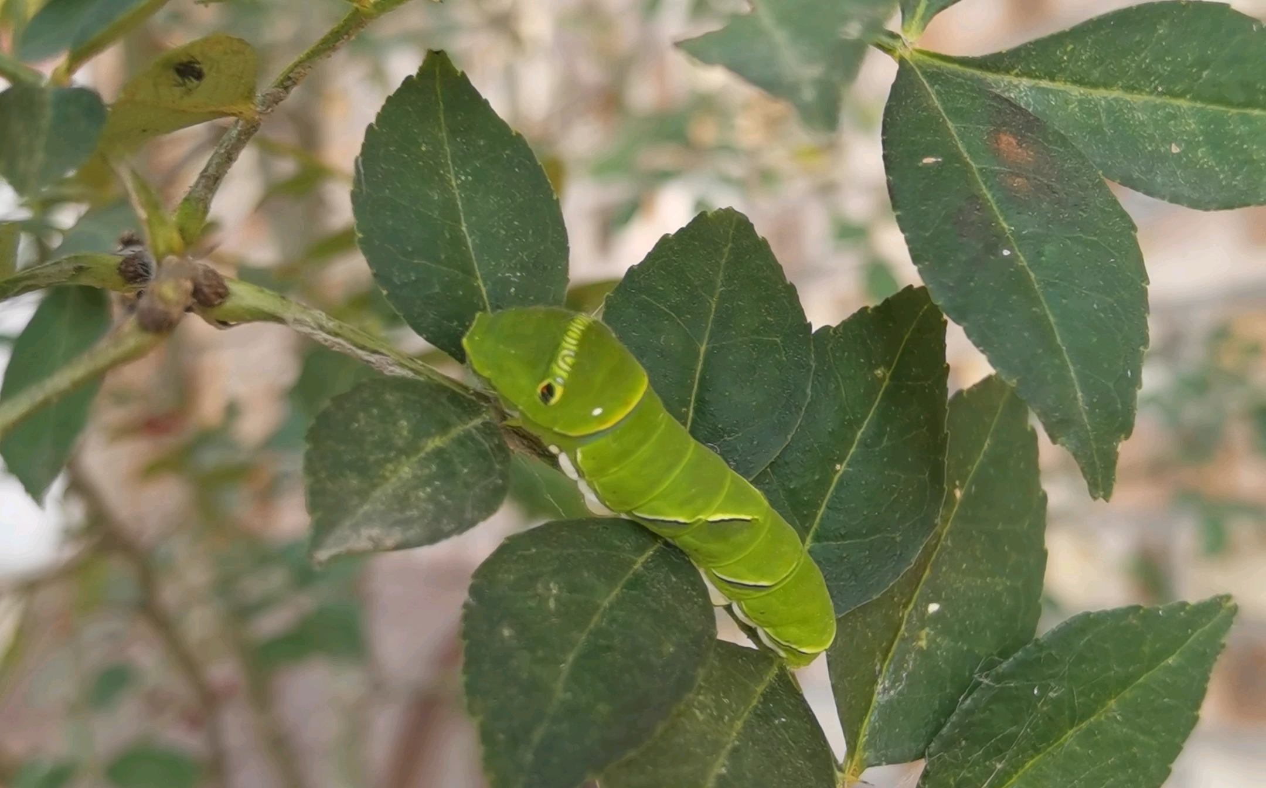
(1) Depth to the green twig at (323, 331), please.
a: 11.7 centimetres
b: 5.3 centimetres
Solution: a
(2) Estimate the camera's range to the surface at (834, 417).
a: 56.2 centimetres
b: 27.4 centimetres
c: 13.3 centimetres
Solution: c
(3) Next: depth of the surface at (921, 626) minus depth of the dark green leaf at (1021, 255).
a: 2.1 centimetres
b: 4.5 centimetres
Solution: a
(4) Judging from the image, how far is the dark green leaf at (1021, 255) from the green twig at (323, 331)?
a: 10.0 centimetres
b: 6.1 centimetres
Solution: b
(5) What depth does the camera see the surface at (628, 483) at?
a: 12.9 centimetres
b: 6.5 centimetres
c: 9.1 centimetres
Solution: a
(6) i need the depth for the surface at (523, 607)
a: 5.3 centimetres
b: 23.2 centimetres
c: 48.4 centimetres
d: 11.1 centimetres
Solution: d
